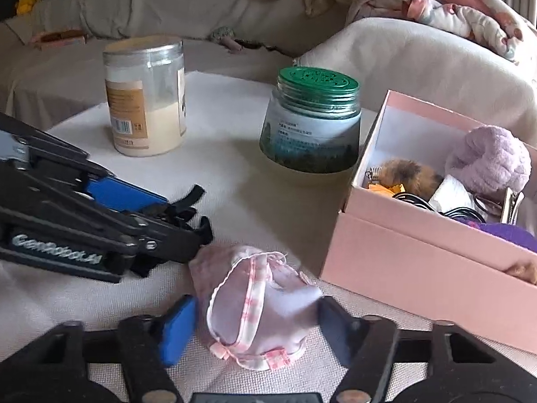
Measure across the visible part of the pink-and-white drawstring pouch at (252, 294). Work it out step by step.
True span: about 5.3 cm
Opposite edges: (240, 367), (261, 250)
Span in pixels = sqrt((261 - 240)^2 + (367 - 250)^2) = 119 px
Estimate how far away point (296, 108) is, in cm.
23.3
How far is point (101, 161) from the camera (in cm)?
28.1
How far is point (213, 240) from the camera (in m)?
0.21
